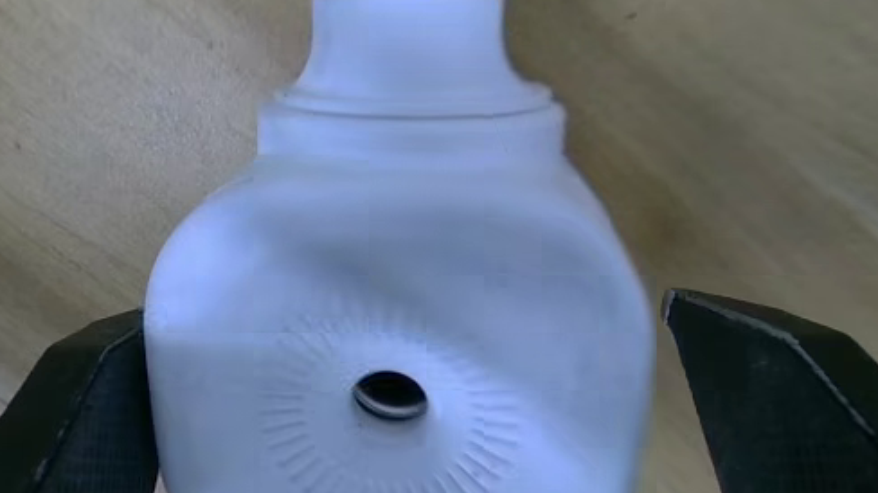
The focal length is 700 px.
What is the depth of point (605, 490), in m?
0.079
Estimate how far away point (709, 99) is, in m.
0.099
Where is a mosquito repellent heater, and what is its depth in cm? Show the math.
Location: (396, 416)
Edges: (147, 363), (576, 172)
Span in the image = √((576 - 147)² + (363 - 172)²) = 470 px
True span ≈ 5.4 cm
Depth = focal length · true span / span in the image = 700 · 5.4 / 470 = 8.0 cm
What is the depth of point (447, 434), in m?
0.079
